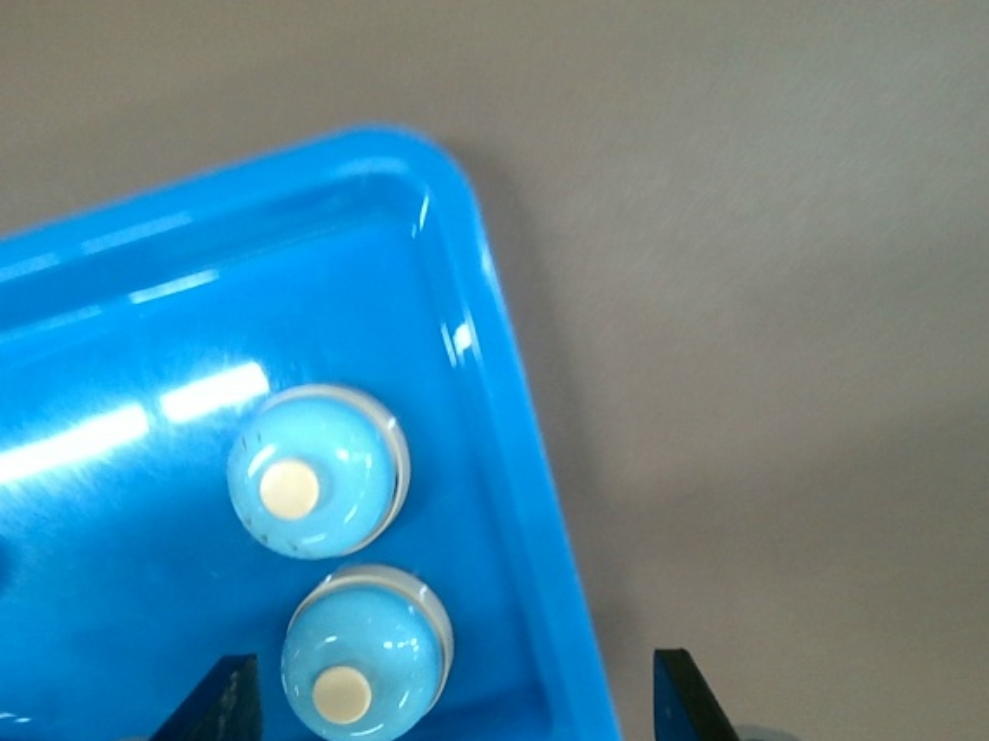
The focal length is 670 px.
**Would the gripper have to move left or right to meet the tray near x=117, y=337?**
left

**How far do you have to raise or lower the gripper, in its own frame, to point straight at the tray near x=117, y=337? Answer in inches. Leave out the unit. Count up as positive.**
3.1

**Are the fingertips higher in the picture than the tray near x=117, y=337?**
no

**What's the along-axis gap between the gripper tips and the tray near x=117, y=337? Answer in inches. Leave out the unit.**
4.2

